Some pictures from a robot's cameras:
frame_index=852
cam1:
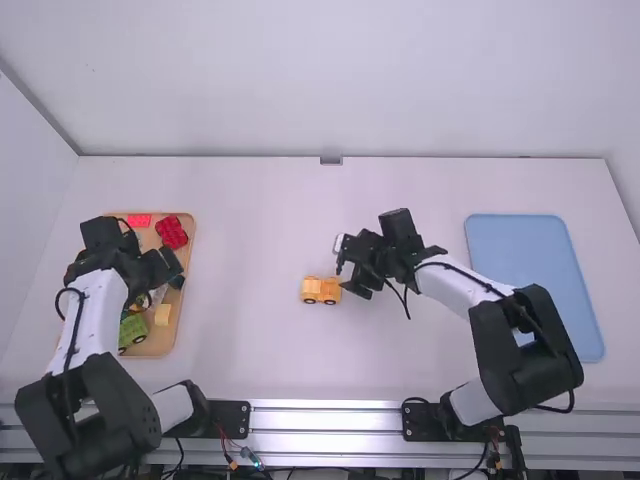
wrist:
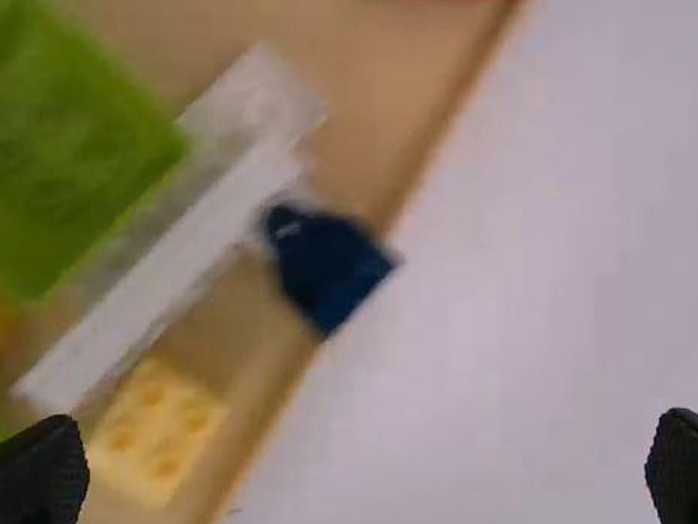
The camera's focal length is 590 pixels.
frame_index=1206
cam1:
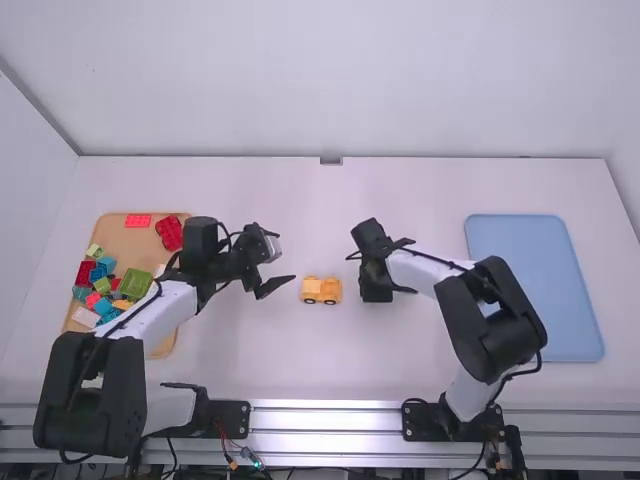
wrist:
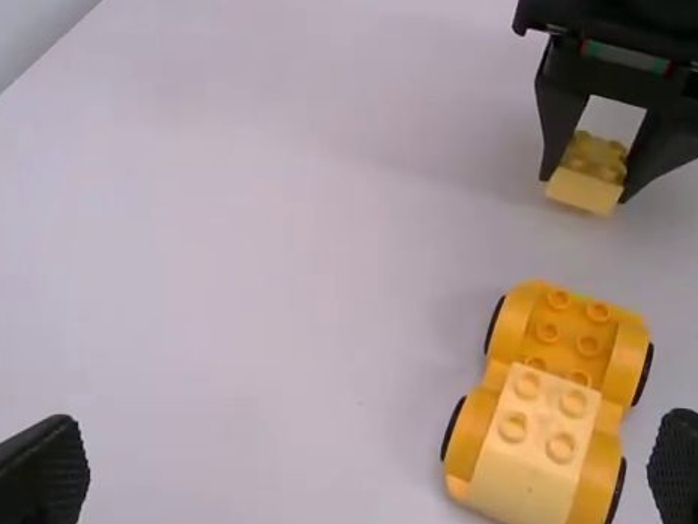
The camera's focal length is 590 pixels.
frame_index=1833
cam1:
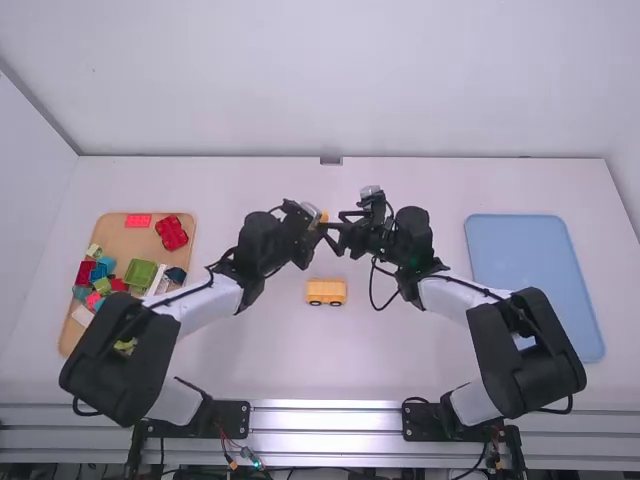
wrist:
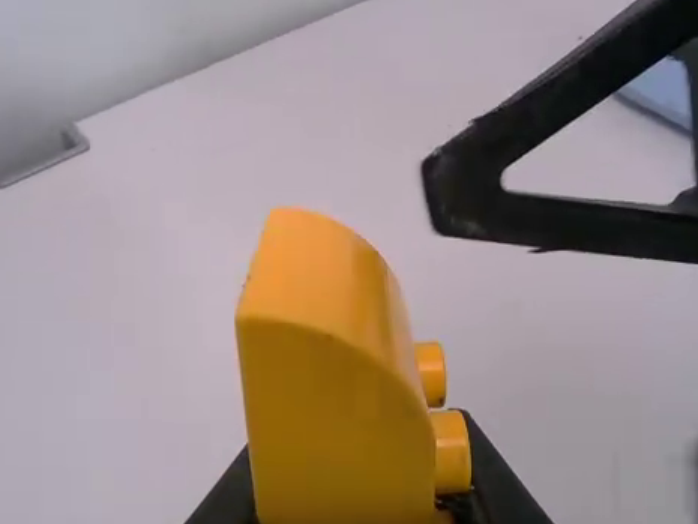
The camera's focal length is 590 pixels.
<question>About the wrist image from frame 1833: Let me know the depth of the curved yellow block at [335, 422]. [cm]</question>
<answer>5.9</answer>
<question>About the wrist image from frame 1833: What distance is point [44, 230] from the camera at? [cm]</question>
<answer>33.5</answer>
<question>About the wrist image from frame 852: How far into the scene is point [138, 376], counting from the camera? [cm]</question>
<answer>18.9</answer>
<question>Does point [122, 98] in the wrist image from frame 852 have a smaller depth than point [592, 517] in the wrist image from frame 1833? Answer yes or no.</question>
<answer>yes</answer>
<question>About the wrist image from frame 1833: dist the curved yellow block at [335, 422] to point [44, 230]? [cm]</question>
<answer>32.7</answer>
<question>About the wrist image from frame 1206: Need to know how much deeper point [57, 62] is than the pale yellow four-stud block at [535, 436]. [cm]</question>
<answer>25.0</answer>
